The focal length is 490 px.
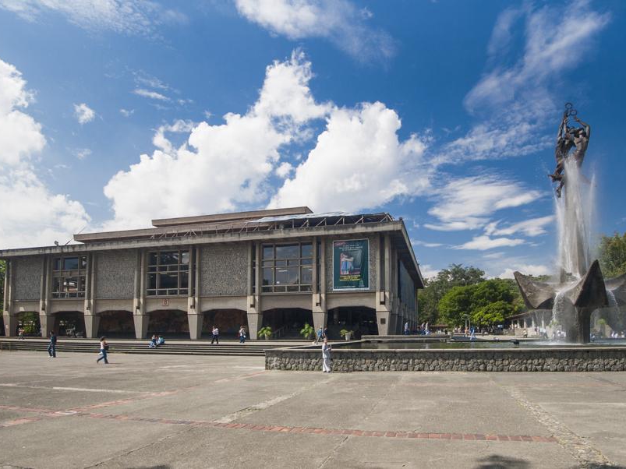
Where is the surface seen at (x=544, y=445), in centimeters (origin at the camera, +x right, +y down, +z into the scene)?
(333, 303, 695)

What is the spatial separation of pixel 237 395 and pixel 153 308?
34780mm

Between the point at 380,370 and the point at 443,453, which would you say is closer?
the point at 443,453

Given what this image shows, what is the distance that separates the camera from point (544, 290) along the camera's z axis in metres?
23.0

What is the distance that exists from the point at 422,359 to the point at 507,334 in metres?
63.6

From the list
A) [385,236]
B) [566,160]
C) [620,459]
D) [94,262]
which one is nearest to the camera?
[620,459]

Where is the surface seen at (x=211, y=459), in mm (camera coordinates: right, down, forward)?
(-1398, 3104, 6705)

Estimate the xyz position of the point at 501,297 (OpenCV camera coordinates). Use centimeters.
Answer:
(3085, 1041, 7915)

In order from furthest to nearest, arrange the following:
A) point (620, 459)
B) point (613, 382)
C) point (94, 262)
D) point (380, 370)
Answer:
1. point (94, 262)
2. point (380, 370)
3. point (613, 382)
4. point (620, 459)

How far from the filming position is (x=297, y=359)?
1839 cm

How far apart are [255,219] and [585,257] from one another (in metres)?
33.2

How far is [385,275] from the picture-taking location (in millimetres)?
38115

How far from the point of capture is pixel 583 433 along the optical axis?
297 inches

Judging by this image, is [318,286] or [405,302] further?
[405,302]

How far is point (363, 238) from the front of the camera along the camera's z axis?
39221mm

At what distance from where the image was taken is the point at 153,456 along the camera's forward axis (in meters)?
6.89

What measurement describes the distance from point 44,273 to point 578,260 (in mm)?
47482

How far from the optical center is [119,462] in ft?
21.8

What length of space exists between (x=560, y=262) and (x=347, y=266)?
1754cm

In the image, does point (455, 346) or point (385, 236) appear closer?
point (455, 346)

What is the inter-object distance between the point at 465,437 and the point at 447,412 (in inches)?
82.0

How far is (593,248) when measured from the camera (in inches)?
953

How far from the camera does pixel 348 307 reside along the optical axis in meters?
46.3
